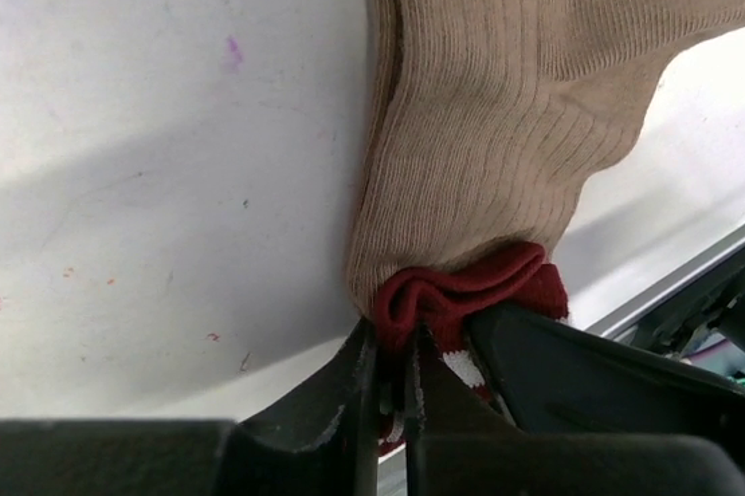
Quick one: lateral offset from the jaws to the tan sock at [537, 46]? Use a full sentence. The arm's lateral step to align the jaws with the tan sock at [537, 46] is 32 mm to the right.
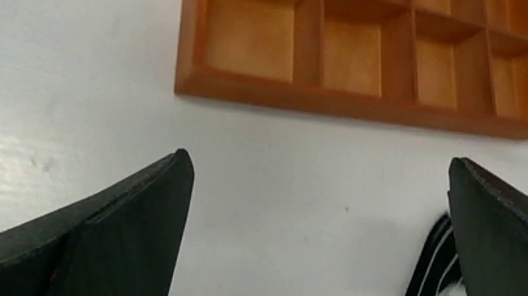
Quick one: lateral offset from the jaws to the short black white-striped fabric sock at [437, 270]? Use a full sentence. The arm's lateral step to align the jaws with the short black white-striped fabric sock at [437, 270] is 85 mm to the right.
